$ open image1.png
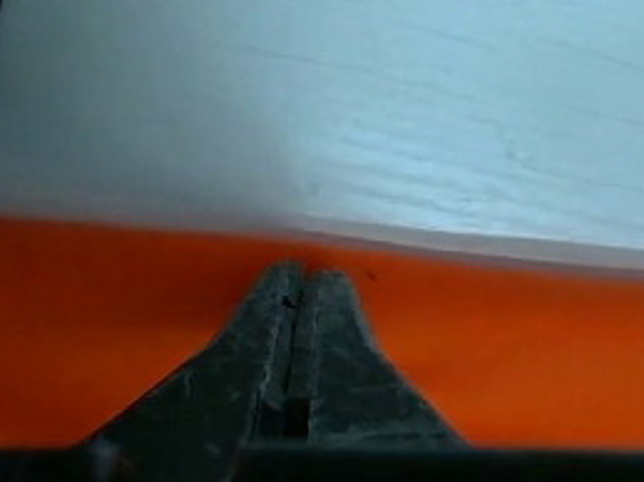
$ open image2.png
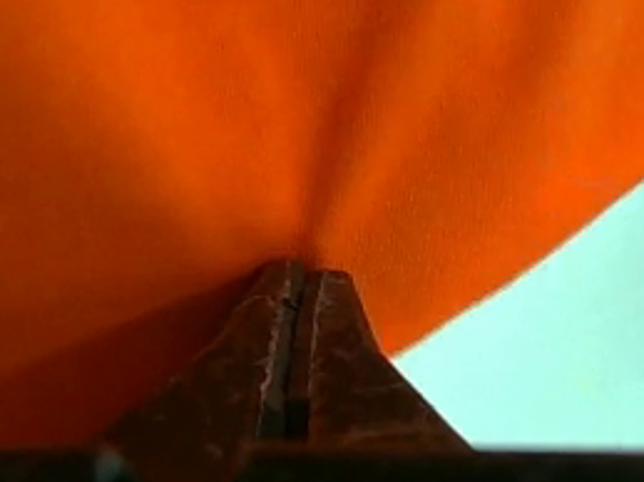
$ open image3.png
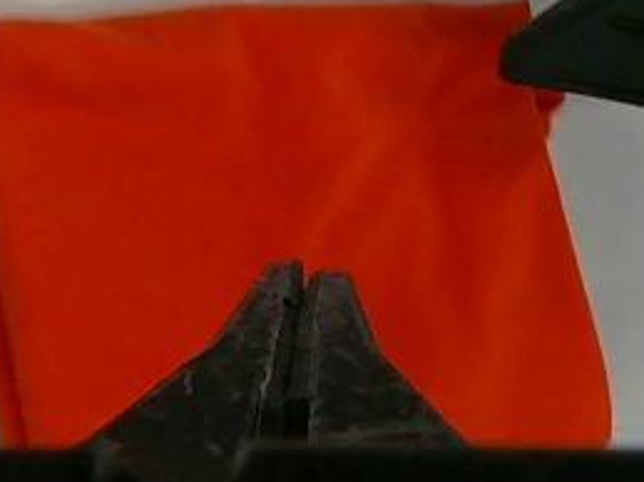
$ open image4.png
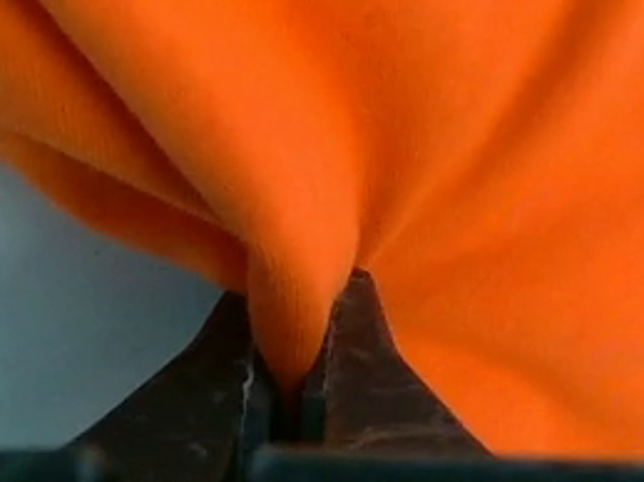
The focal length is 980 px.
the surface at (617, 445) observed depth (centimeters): 19.4
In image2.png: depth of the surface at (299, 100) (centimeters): 13.5
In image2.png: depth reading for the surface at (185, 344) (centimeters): 14.1
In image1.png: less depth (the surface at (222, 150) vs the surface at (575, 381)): surface at (222, 150)
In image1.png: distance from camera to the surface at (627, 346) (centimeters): 17.6
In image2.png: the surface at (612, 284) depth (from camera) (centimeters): 23.8
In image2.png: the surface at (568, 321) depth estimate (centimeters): 23.2
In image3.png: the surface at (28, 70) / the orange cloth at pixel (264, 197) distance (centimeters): 8.5
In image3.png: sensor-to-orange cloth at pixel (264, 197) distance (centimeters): 32.0
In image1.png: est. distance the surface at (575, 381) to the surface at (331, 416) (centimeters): 9.7
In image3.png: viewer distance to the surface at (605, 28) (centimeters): 29.4
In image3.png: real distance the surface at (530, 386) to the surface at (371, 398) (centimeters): 30.4
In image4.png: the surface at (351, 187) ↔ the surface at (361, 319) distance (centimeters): 1.9
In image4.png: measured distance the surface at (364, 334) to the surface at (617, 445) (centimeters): 10.1
